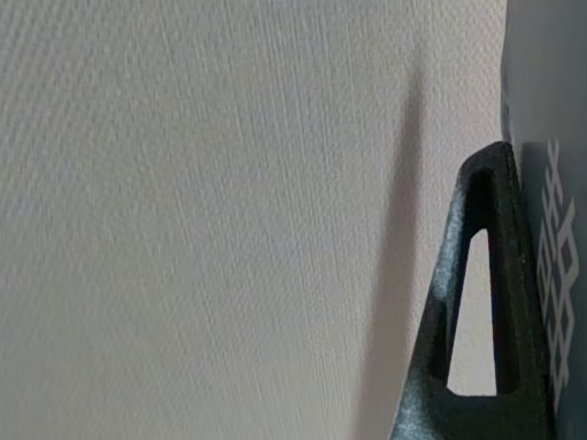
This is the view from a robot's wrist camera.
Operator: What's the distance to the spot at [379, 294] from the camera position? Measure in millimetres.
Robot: Its depth is about 188 mm.
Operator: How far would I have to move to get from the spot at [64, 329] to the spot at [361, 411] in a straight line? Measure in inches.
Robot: About 3.4 in apart.
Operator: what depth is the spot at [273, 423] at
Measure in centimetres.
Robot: I'd say 20.6 cm.
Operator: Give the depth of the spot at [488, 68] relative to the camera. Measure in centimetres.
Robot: About 15.5 cm from the camera.
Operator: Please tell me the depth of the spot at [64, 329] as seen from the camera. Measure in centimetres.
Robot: 16.7 cm, roughly.
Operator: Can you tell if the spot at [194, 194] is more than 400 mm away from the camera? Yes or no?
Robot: no
